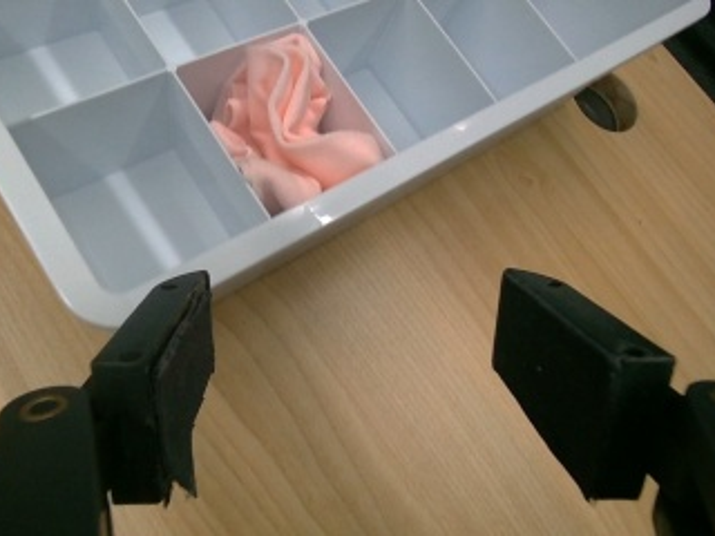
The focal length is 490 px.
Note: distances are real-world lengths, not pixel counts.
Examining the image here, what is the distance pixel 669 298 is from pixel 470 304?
0.129 metres

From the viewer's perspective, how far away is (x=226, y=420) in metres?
0.193

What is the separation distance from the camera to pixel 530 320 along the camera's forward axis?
3.51 inches

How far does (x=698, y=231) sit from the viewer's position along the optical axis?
0.318 m

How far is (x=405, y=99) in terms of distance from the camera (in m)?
0.261

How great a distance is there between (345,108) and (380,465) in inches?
5.98

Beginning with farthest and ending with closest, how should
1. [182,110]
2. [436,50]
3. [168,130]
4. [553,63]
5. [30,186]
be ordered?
[553,63] > [436,50] > [168,130] > [182,110] > [30,186]

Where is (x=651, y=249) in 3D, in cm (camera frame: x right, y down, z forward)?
(17.2, -1.1, 30.0)

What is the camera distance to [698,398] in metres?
0.068

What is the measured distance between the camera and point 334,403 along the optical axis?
0.690 feet

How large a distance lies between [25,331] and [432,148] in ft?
0.551

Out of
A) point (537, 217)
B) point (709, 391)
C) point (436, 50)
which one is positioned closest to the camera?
point (709, 391)

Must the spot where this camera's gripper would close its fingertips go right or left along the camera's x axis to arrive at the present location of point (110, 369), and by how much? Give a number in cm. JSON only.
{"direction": "left", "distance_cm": 3.2}

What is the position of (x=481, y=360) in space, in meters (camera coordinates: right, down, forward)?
(0.059, 0.045, 0.240)

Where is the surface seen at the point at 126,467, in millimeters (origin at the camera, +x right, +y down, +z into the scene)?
(-32, 28, 65)

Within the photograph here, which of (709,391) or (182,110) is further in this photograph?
(182,110)

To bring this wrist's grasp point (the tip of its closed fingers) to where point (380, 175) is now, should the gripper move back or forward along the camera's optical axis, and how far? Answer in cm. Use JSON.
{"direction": "forward", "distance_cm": 4.5}

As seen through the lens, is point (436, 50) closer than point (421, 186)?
Yes

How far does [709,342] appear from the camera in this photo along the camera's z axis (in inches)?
11.49

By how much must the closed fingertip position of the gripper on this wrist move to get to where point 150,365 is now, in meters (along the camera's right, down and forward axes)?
(-0.027, 0.007, -0.049)

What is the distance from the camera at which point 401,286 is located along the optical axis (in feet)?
0.782

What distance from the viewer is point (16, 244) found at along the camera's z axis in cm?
18.5

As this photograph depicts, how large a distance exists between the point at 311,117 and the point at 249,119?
0.026 meters

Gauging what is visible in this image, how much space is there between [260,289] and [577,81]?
15.6 centimetres

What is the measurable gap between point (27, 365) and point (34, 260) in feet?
0.139

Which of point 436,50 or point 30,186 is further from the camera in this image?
point 436,50

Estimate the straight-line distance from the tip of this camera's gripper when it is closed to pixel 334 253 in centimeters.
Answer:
12.1
